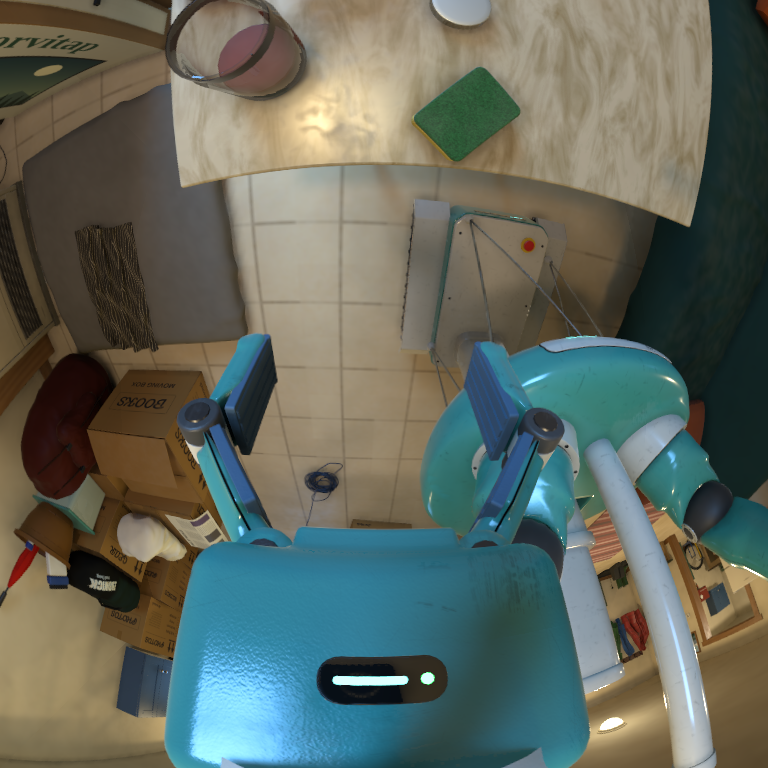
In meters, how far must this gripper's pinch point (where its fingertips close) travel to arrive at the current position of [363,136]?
0.29

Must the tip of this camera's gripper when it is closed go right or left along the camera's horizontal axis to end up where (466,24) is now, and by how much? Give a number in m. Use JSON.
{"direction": "right", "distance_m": 0.085}

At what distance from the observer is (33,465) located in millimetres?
856

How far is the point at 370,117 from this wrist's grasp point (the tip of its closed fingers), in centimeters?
29.5

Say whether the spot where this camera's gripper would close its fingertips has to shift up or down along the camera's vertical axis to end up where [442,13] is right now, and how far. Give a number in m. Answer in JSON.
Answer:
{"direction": "up", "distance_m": 0.352}

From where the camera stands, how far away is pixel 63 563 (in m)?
0.94

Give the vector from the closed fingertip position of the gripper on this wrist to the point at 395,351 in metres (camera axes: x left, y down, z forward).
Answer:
(-0.051, -0.125, 1.214)

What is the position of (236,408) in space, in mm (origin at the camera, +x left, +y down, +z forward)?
(46, 8, 98)

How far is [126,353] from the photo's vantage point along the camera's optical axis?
1291mm

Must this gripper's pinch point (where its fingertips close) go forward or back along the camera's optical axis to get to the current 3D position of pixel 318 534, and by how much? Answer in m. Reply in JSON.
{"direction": "back", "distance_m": 0.077}

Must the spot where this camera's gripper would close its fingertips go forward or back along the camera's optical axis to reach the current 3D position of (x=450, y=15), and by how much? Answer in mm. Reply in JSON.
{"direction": "forward", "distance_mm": 41}

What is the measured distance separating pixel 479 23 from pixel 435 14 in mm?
45

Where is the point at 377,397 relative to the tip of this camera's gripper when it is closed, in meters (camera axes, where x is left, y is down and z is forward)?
(0.024, 0.068, 1.372)

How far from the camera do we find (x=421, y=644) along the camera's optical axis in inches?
1.58

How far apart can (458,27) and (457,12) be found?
19 mm

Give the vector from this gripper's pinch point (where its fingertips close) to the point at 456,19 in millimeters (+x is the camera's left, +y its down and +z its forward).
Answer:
(-75, -348, 44)

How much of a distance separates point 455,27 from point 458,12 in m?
0.02

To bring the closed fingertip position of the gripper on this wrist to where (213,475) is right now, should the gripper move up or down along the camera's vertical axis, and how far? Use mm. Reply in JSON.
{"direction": "down", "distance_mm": 32}

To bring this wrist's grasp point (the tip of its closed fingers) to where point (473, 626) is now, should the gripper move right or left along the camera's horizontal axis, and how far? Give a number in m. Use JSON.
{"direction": "right", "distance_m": 0.019}

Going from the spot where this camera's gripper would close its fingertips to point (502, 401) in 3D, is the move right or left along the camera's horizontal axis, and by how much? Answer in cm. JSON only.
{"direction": "right", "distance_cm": 4.4}
